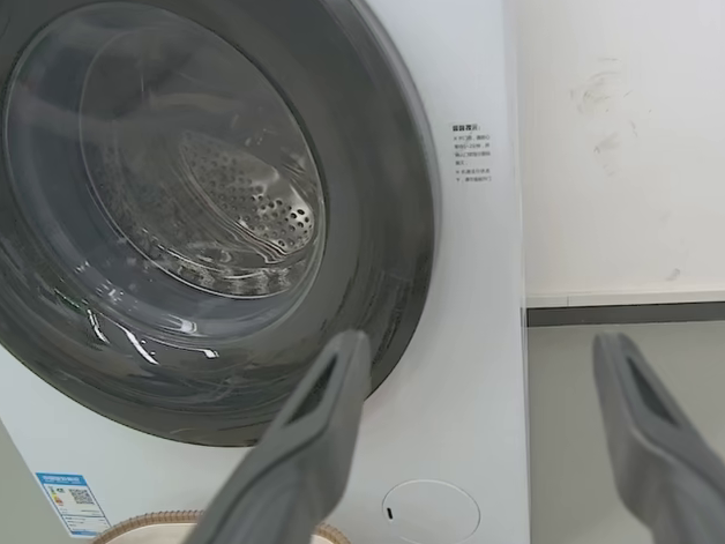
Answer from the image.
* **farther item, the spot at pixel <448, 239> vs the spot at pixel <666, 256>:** the spot at pixel <666, 256>
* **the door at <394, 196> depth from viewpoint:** 433mm
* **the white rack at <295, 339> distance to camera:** not visible
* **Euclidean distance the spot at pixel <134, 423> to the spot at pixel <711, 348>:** 936mm
